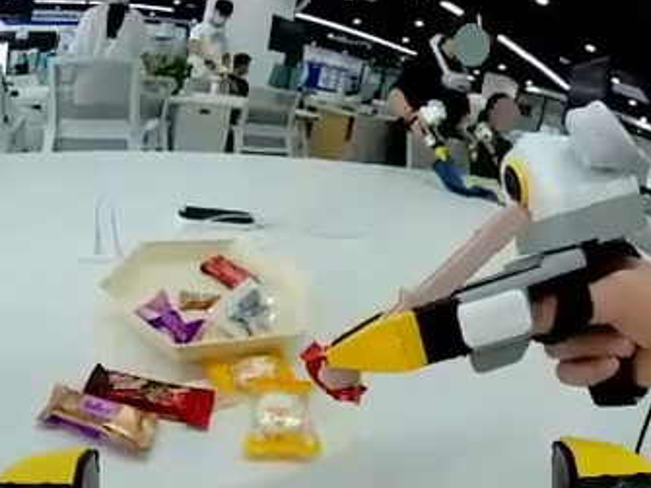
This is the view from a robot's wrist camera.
Query: How far off is the red candy at (317, 370) from whoever took this picture?
a: 8.0 in b: 12.6 in c: 19.9 in d: 31.4 in
Result: a
Query: How far off is the point at (193, 354) from whoever took this picture?
a: 21.4 in b: 12.3 in c: 37.5 in
Result: b
Query: How far off is the point at (636, 84) from whoever took this picture?
a: 16.7 in b: 36.4 in c: 79.3 in d: 172.8 in
Result: d
Query: How far off is the beige hexagonal tray at (154, 269) from whoever took this picture?
a: 35.4 in b: 8.4 in c: 17.2 in
Result: c
Query: How far off is the point at (352, 117) from whoever took this picture?
a: 303.1 in b: 181.3 in c: 506.5 in
Result: b
Query: How far off is the point at (585, 201) from whoever took this picture?
a: 6.7 in b: 13.8 in
Result: a
Query: What is the depth value of the point at (296, 397)?
a: 11.7 in b: 6.4 in c: 38.8 in d: 21.3 in
Result: a
Query: hey which is further back, the point at (461, 310) or the point at (92, 187)
a: the point at (461, 310) b: the point at (92, 187)
Result: b
